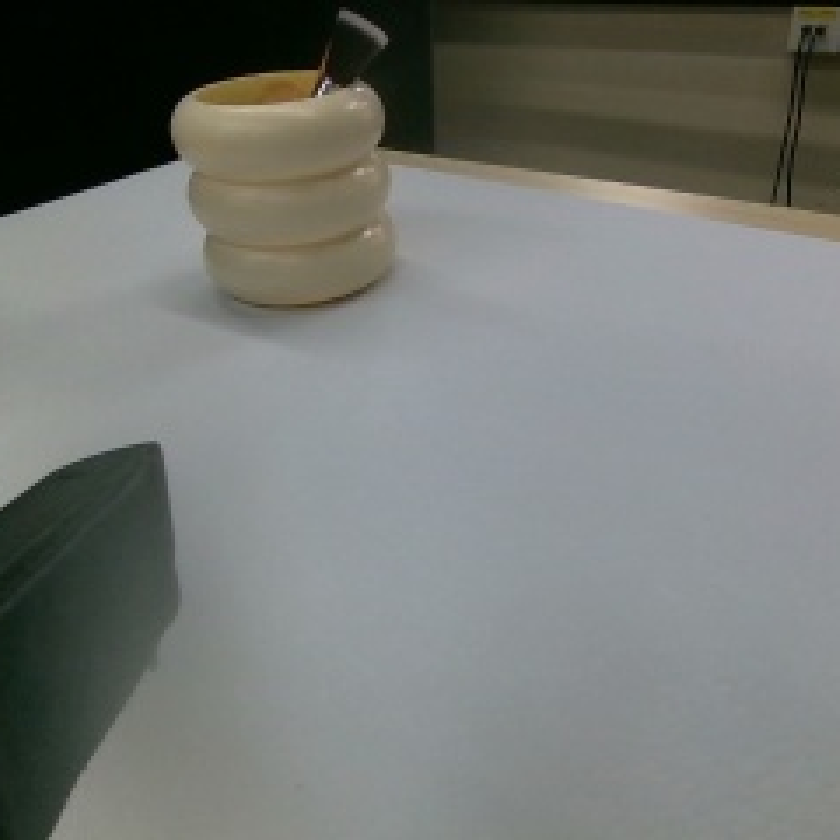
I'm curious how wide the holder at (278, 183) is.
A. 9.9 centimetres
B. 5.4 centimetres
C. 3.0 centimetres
A.

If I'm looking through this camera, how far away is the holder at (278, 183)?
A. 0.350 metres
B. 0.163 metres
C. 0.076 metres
A.

